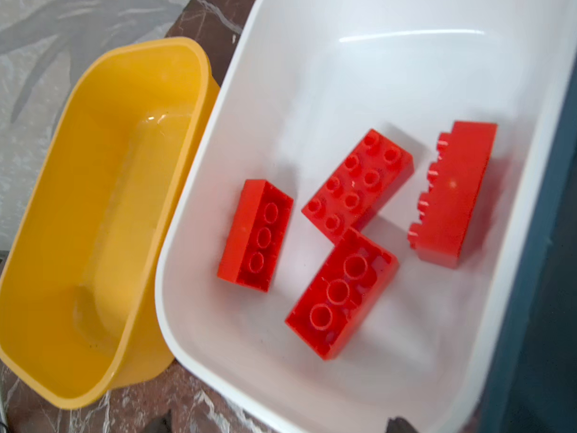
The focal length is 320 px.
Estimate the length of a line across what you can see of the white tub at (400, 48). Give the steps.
Physical size ≈ 16.2 cm
Edges: (203, 138), (526, 229)
Size in the image = √((526 − 203)² + (229 − 138)²) = 336 px
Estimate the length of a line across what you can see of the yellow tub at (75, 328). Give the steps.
Physical size ≈ 24.9 cm
Edges: (70, 408), (132, 45)
Size in the image = √((132 − 70)² + (408 − 45)²) = 368 px
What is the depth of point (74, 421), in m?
0.281
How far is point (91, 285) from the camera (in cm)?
30.6
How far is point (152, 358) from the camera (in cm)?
21.3
